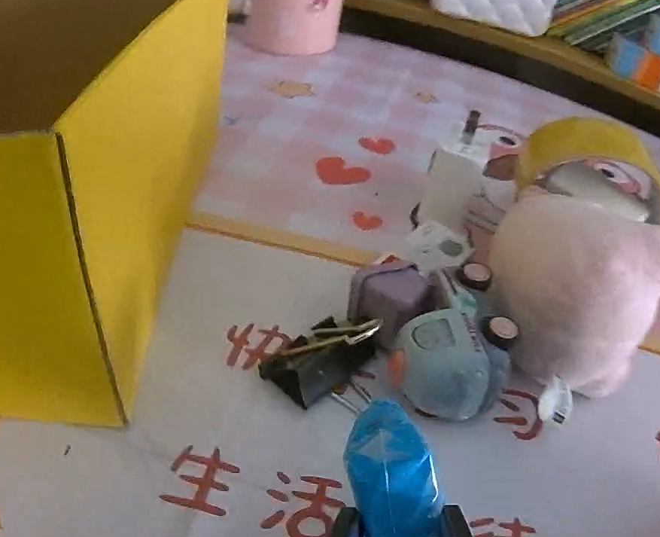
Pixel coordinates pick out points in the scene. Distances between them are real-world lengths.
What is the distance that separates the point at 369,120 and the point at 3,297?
306 mm

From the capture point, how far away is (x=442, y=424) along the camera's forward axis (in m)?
0.210

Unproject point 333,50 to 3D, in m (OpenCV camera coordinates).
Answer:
(-0.002, -0.208, 0.508)

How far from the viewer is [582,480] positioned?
19.6cm

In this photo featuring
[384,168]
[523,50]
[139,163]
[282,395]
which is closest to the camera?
[139,163]

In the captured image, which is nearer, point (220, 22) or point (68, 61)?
point (220, 22)

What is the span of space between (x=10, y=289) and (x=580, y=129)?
0.272 m

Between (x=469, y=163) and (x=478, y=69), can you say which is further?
(x=478, y=69)

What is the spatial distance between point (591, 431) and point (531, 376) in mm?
38

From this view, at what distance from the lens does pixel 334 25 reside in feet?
1.613

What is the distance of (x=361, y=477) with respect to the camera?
0.130 m

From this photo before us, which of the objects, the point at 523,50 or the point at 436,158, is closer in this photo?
the point at 436,158

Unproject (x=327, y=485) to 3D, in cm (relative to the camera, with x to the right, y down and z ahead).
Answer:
(-0.2, 7.5, 18.5)

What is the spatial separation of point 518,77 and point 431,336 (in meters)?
0.466

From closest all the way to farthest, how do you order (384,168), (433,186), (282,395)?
(282,395) < (433,186) < (384,168)

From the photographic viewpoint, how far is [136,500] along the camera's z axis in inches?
6.76

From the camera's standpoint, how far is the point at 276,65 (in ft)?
1.524

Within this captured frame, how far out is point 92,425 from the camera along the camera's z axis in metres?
0.191

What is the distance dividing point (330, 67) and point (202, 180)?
21.8cm

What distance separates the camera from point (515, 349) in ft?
0.712

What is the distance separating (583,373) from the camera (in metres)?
0.204

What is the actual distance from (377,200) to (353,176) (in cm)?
2.7

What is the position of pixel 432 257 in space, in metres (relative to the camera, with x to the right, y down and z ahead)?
(0.048, -0.006, 0.262)
